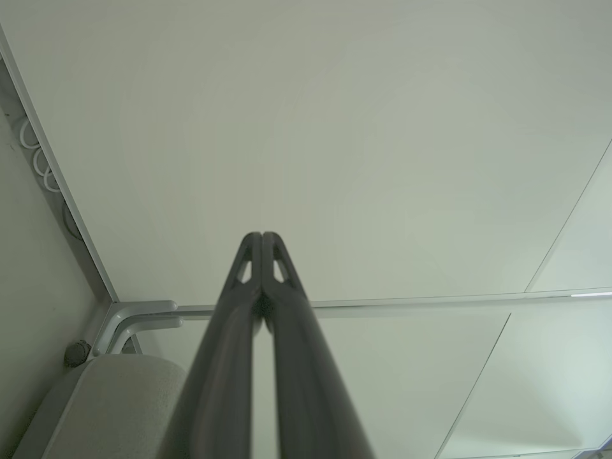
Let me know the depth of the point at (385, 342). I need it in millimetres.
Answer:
The distance from the camera to the point at (385, 342) is 1051 mm.
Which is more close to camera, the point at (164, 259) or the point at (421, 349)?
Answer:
The nearer to the camera, of the point at (164, 259) and the point at (421, 349), is the point at (164, 259).
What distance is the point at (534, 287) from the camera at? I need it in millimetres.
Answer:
The image puts the point at (534, 287) at a depth of 957 mm.
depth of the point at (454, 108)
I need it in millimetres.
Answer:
Relative to the camera, the point at (454, 108) sits at a depth of 630 mm.
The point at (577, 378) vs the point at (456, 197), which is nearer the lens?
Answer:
In this photo, of the point at (577, 378) and the point at (456, 197), the one closer to the camera is the point at (456, 197).
